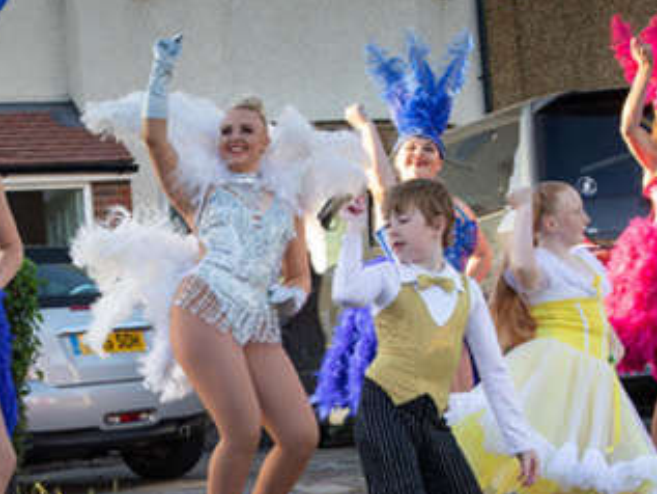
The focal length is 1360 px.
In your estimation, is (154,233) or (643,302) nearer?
(154,233)

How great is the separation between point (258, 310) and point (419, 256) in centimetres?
104

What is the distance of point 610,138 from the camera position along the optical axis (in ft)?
27.2

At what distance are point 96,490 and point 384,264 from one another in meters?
5.23

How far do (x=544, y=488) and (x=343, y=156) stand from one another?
164 centimetres

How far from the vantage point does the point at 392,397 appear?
417 centimetres

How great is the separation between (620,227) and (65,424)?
354cm

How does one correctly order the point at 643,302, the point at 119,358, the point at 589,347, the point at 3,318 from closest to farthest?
the point at 3,318, the point at 589,347, the point at 643,302, the point at 119,358

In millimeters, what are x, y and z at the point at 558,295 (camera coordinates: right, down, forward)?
(886, 190, 5333)

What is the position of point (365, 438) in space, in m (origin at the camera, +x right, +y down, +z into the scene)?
(0.11, 0.58, 4.14)

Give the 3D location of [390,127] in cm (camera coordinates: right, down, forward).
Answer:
(75, -145, 1671)

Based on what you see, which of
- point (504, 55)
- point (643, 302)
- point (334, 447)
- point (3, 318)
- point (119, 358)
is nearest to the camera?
point (3, 318)

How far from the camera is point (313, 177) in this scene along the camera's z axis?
5.68 metres

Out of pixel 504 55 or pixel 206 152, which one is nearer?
pixel 206 152

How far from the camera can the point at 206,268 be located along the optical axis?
524 cm

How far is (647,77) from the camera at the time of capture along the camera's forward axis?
6.93 m

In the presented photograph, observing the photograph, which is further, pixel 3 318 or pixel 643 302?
pixel 643 302

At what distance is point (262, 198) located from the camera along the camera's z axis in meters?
5.49

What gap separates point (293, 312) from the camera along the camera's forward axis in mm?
5521

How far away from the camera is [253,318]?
5248 millimetres

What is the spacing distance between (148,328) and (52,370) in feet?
2.21

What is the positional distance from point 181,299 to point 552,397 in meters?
1.44

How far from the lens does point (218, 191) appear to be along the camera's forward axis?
17.8 ft
